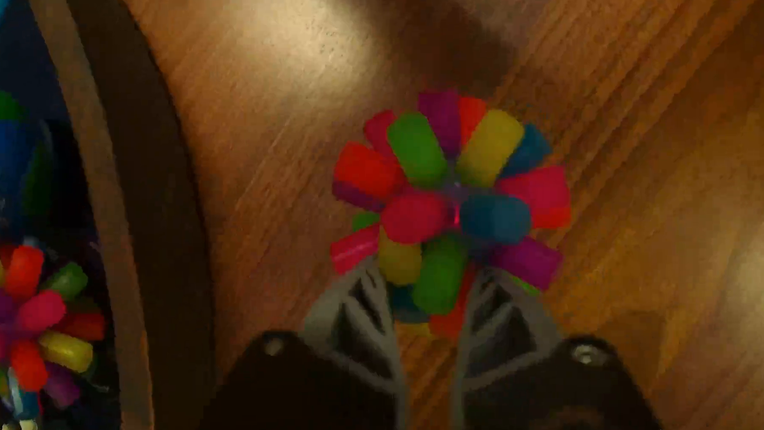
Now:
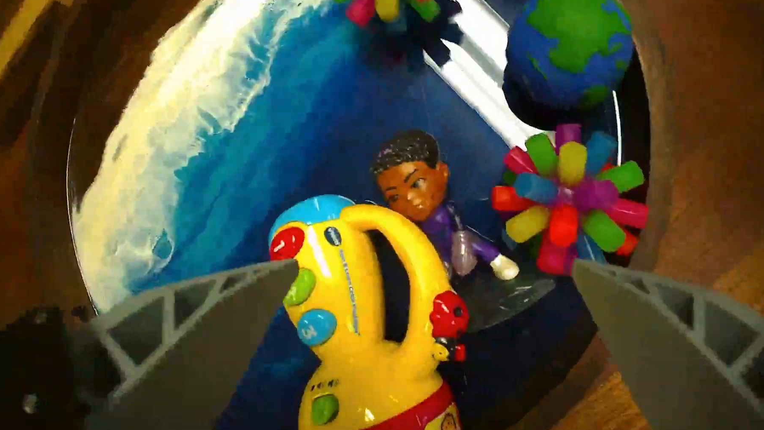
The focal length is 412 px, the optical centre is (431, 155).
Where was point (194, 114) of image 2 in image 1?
out of view
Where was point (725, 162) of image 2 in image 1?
[307, 157]
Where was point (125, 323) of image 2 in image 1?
on the gripper
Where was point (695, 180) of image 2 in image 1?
[271, 195]
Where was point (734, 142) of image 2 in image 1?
[315, 124]
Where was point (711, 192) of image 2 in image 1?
[296, 206]
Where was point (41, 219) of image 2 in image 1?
out of view
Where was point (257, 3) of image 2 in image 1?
out of view
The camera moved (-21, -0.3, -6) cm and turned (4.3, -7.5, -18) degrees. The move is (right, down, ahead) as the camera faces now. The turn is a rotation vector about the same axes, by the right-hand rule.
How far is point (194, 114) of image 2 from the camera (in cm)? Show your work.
In image 1: out of view, so can't triangulate
Depth: about 27.5 cm
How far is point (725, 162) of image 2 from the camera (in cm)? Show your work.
In image 1: (307, 157)
Lens distortion: too large to triangulate
Depth: about 23.8 cm
